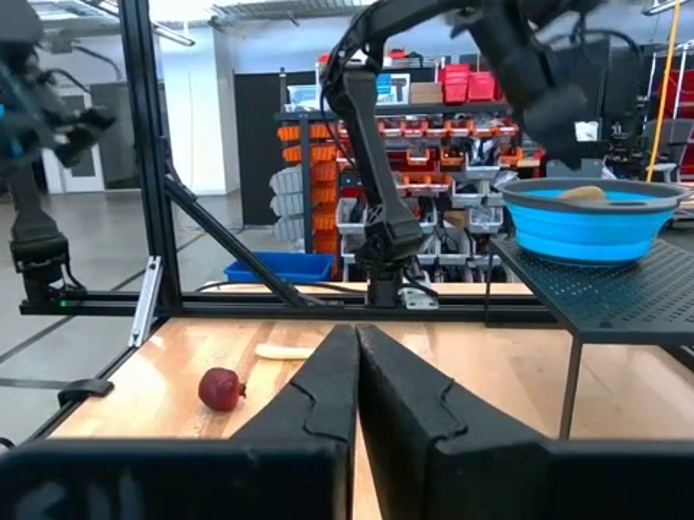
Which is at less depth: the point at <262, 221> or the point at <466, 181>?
the point at <466, 181>
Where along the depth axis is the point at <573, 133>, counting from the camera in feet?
1.7 ft
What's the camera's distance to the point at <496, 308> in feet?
2.4 ft
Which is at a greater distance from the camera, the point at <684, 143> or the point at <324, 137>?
the point at <684, 143>
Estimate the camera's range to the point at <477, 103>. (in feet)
7.0 ft
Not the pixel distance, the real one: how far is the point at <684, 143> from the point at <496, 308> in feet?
12.9 ft
